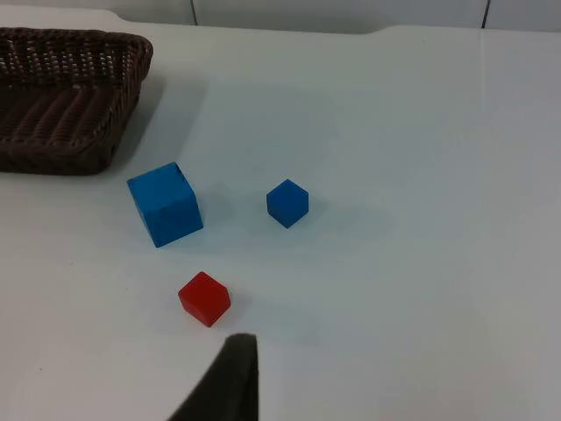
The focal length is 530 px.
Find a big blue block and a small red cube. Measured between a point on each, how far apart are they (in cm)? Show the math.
Big blue block: pixel (162, 193), depth ≈ 47.8 cm
Small red cube: pixel (205, 298), depth ≈ 43.1 cm
Offset in the image plane ≈ 9.9 cm
Depth offset = 47.8 − 43.1 = 4.7 cm
Total distance = √(offset in the image plane² + depth offset²) = √(9.9² + 4.7²) = 11.0 cm
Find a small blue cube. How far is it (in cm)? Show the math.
Location: (287, 199)
Edge pixels: (272, 215), (304, 189)
Apparent size = √((304 − 272)² + (215 − 189)²) = 41 px
True size ≈ 4.0 cm
Distance = focal length × true size / apparent size = 530 × 4.0 / 41 = 51.7 cm
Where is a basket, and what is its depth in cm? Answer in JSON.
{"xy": [71, 82], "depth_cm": 65.5}
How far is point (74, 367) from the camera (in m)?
0.429
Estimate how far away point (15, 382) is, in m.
0.423
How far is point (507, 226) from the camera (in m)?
0.494
